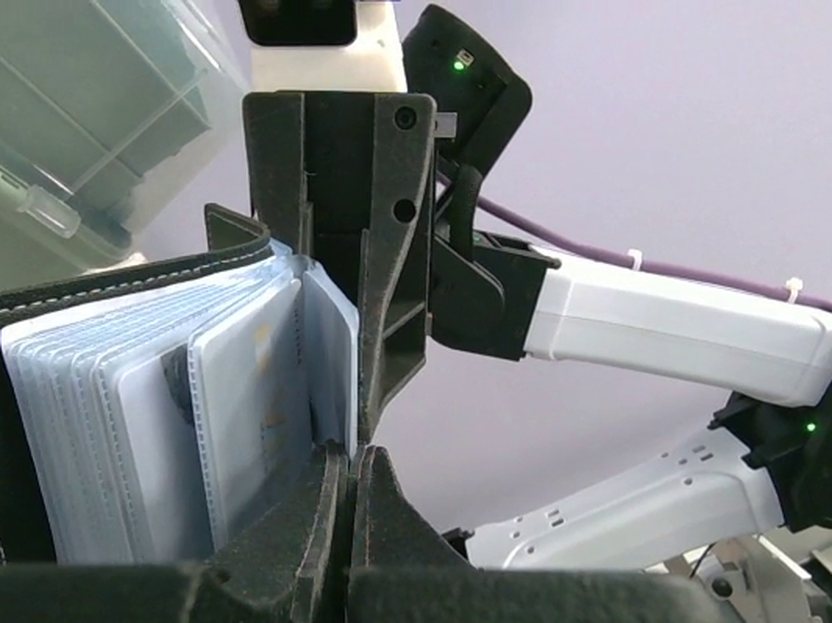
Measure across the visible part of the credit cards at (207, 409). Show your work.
Physical size ≈ 6.6 cm
Opposite edges: (34, 464), (356, 363)
Size in the image = √((356 - 34)² + (464 - 363)²) = 337 px
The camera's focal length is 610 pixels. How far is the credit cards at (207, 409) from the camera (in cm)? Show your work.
Depth = focal length × physical size / size in the image = 610 × 6.6 / 337 = 11.9 cm
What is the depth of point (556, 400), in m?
0.706
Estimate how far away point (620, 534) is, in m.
0.391
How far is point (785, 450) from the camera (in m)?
0.357
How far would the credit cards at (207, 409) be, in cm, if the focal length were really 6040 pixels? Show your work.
Depth = focal length × physical size / size in the image = 6040 × 6.6 / 337 = 118.3 cm
